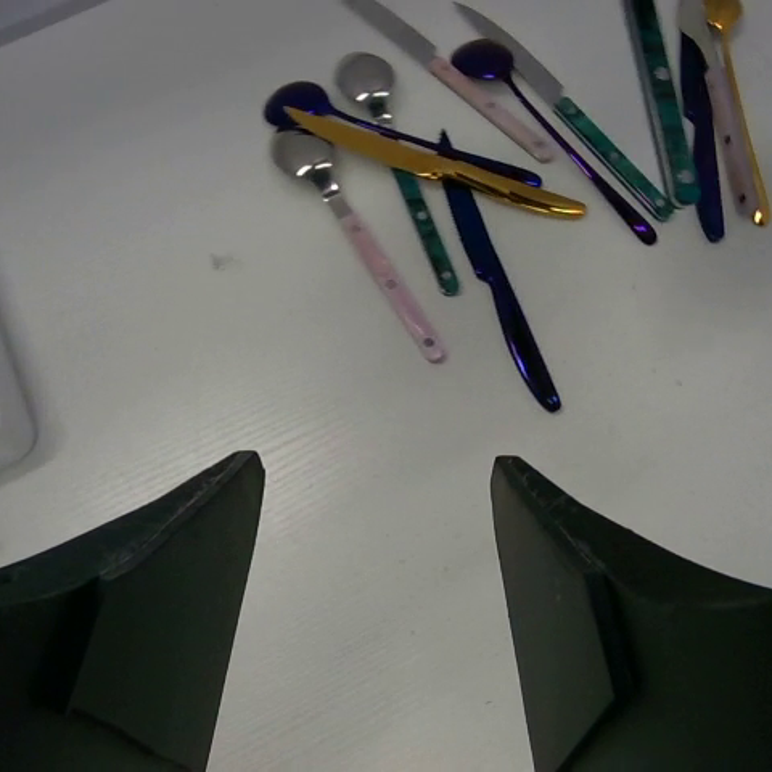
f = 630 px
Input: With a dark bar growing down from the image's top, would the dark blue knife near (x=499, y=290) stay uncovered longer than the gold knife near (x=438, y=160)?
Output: Yes.
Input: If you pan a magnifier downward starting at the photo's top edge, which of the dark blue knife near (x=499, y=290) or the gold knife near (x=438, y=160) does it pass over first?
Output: The gold knife.
